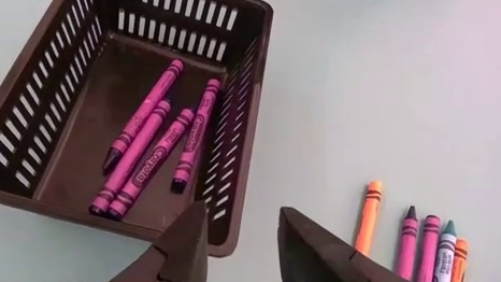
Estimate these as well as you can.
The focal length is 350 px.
### What's the along-axis gap between the gripper tips and the orange crayon at (374,193)?
11.0 cm more.

### So if I just push forward from here, do I pass within 4 cm of the purple crayon at (124,140)? Yes or no?
No

### Where's the orange crayon at (374,193) relative to the claw, left or right?
right

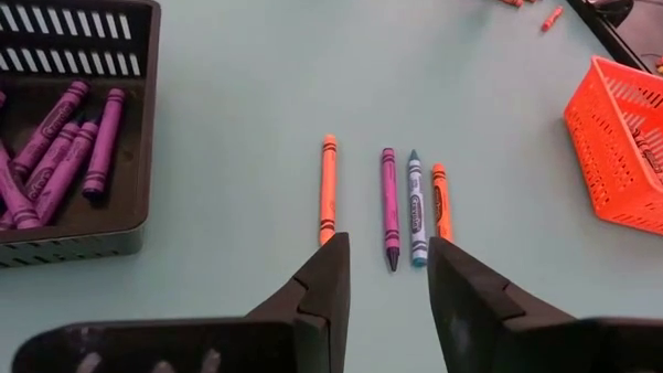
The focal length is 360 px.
### What's the along-axis gap between the gripper tips and the purple-grey crayon at (96,174)?
8.6 cm more.

### Where's the purple-grey crayon at (96,174) relative to the claw, left or right?
left

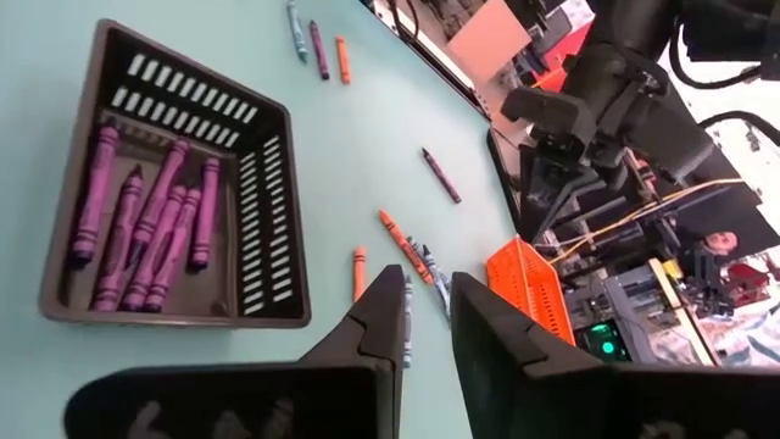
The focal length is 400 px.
### What's the along-axis gap between the gripper tips and the orange crayon at (388,223)?
28.1 cm more.

### Where's the purple crayon at (106,292) relative to the claw, left or right?
left

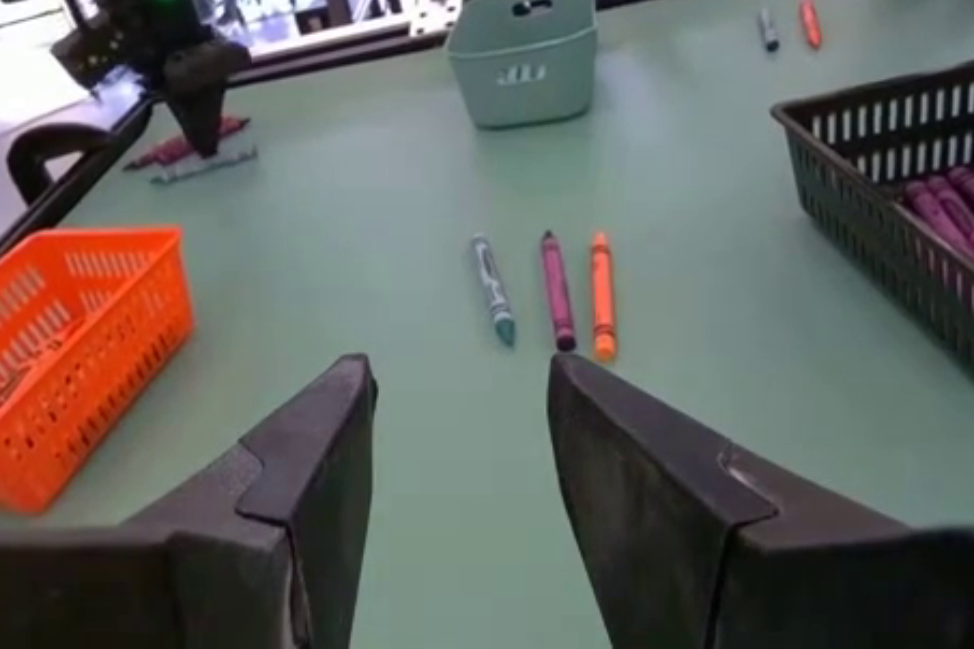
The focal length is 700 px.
### What's the along-axis gap between the gripper tips and the grey-blue crayon at (497,301)?
20.3 cm more.

### Where's the purple crayon at (553,265) relative to the claw, left or right?
right

